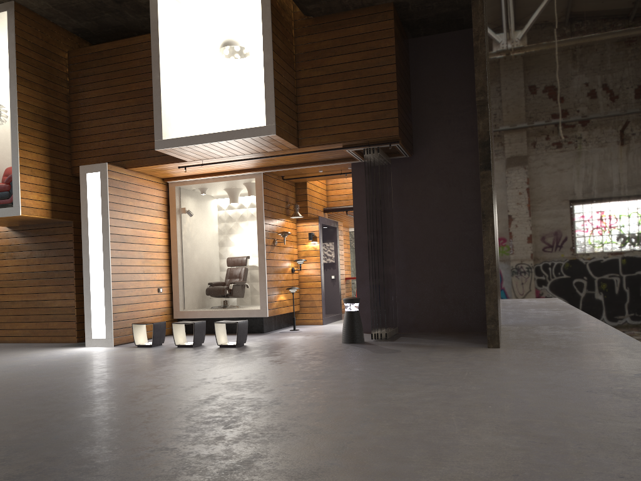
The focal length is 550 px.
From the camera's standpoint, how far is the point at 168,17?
8.74 metres

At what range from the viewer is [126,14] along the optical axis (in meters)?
9.71

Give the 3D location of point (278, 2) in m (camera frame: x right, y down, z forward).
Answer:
(-0.62, -3.93, 8.19)

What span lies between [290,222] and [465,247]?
3880mm

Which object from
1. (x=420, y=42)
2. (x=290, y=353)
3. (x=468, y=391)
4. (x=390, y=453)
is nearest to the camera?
(x=390, y=453)

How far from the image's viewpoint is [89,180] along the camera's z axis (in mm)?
9410

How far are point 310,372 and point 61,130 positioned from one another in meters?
7.01

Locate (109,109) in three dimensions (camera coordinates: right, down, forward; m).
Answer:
(-3.77, -2.83, 9.90)

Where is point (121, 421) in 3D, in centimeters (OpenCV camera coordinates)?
(-149, 115, 416)

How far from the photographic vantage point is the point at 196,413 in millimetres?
4325

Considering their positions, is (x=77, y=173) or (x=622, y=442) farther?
(x=77, y=173)

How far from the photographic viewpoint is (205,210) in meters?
11.9

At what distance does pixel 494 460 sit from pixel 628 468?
64cm

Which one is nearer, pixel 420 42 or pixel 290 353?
pixel 290 353

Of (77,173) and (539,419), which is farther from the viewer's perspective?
(77,173)

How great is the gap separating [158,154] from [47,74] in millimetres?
2434

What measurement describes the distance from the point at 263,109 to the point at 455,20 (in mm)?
3512

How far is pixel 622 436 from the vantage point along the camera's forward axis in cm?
329

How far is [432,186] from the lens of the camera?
373 inches

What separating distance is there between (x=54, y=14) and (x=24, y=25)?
1.97 ft

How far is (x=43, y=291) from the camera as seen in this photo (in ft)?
33.9

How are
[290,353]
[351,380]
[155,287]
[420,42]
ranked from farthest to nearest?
1. [155,287]
2. [420,42]
3. [290,353]
4. [351,380]

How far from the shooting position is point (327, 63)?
859 cm
